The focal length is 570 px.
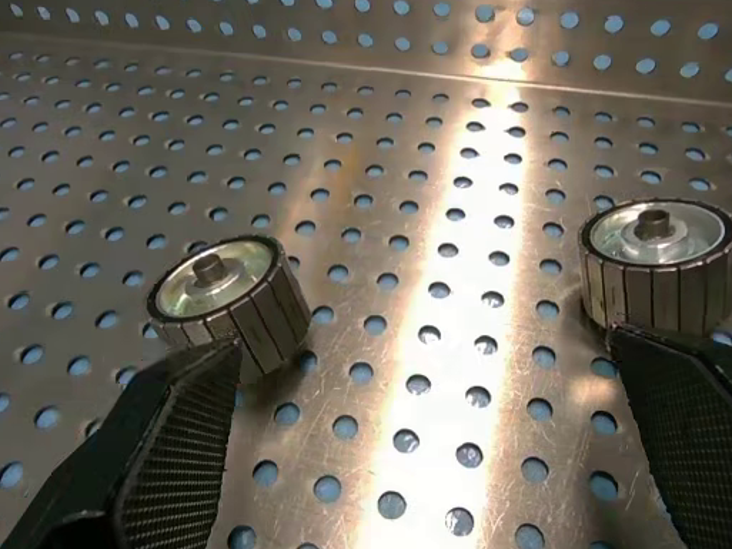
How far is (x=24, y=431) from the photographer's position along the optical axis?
147 millimetres

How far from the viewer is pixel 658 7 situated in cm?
18.9

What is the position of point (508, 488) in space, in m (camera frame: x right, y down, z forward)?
(0.033, 0.049, 0.129)

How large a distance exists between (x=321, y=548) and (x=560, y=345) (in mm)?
78

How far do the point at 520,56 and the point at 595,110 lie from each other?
1.39 inches

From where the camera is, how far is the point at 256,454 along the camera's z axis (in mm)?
139

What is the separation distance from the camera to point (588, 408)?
0.139 metres

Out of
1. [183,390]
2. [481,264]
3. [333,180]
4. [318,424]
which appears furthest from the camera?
[333,180]

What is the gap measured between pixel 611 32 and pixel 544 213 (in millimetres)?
76

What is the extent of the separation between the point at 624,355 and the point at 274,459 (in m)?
0.083

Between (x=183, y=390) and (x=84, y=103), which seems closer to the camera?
(x=183, y=390)

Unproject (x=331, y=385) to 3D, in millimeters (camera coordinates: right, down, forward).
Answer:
(-9, 29, 149)

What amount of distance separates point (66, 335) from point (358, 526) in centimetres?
10.0

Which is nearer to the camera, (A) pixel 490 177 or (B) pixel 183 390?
(B) pixel 183 390

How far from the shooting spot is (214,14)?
236 millimetres

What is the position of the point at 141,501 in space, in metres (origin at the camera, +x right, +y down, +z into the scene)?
(-0.026, 0.026, 0.066)

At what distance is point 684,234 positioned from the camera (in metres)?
0.133

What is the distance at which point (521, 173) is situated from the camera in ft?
0.626

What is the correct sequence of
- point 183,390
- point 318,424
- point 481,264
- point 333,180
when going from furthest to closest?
point 333,180
point 481,264
point 318,424
point 183,390

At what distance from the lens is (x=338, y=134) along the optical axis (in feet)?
0.690

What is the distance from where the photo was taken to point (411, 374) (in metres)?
0.149

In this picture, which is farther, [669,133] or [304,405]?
[669,133]

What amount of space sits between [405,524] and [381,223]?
9.1 centimetres
